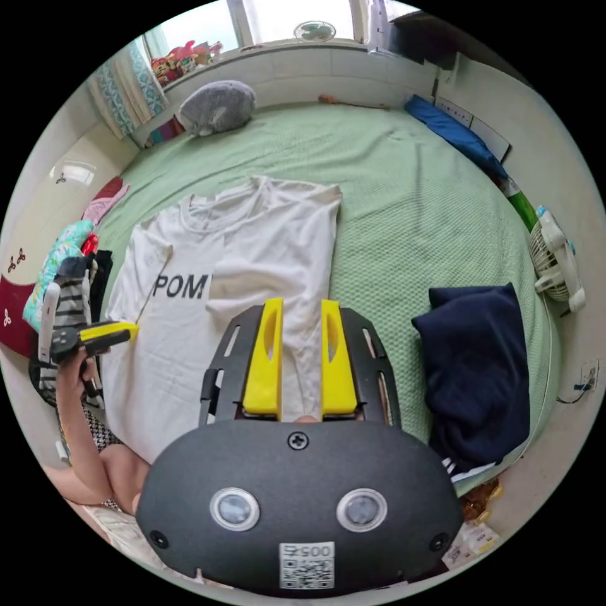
Is the spot at pixel <415, 214> at a shallower depth than the spot at pixel <331, 293>?
Answer: nope
Where in the image can you see the green bed?
Answer: <391, 189>
